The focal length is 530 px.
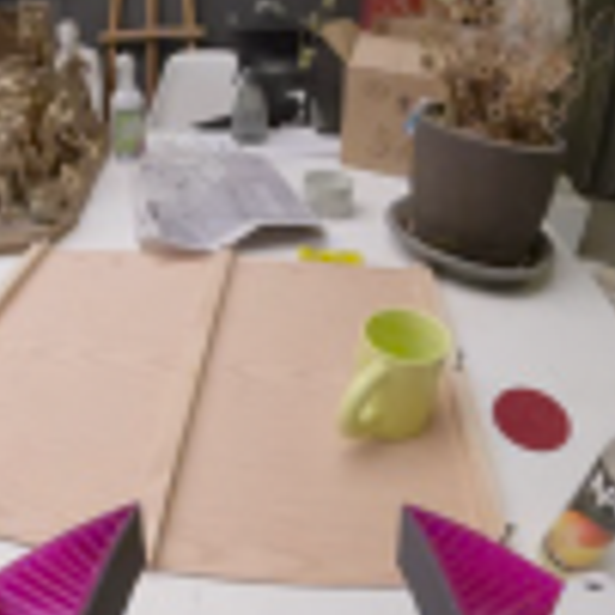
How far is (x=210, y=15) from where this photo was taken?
232.9 centimetres

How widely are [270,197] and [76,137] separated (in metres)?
0.395

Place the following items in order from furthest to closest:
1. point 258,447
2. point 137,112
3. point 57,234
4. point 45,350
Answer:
point 137,112
point 57,234
point 45,350
point 258,447

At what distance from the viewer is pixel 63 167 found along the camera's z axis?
0.857 metres

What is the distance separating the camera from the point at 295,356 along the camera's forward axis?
1.870 ft

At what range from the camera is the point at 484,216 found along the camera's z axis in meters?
0.681

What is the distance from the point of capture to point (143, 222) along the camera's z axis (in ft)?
2.537

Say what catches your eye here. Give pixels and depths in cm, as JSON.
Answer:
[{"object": "small round red coaster", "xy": [532, 417], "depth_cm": 51.2}, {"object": "yellow-green mug", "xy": [398, 374], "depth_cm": 42.9}]

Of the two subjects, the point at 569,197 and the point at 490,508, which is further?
the point at 569,197

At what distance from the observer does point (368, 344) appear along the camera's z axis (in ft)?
1.457

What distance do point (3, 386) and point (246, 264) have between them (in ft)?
1.175

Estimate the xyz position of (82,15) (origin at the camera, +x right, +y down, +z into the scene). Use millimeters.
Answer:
(-1124, -1499, 2233)

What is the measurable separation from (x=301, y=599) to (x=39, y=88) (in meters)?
0.876

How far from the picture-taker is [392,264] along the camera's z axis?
2.463 ft

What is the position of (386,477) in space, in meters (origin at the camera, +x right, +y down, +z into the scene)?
(0.070, 0.148, 0.444)

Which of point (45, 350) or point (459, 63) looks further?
point (459, 63)

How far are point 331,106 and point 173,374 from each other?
97.6 cm

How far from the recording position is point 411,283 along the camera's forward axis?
0.710m
